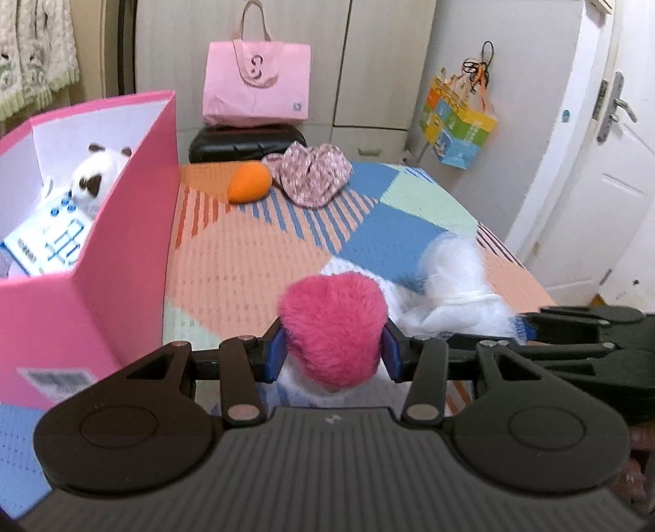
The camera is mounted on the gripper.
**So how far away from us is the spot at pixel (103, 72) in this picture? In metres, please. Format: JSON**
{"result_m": 0.725}

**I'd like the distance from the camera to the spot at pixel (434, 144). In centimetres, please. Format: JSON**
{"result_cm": 89.0}

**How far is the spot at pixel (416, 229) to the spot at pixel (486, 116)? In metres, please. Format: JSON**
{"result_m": 0.643}

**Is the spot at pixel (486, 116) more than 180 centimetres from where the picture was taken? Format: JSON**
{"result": false}

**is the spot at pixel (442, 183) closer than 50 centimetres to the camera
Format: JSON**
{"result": false}

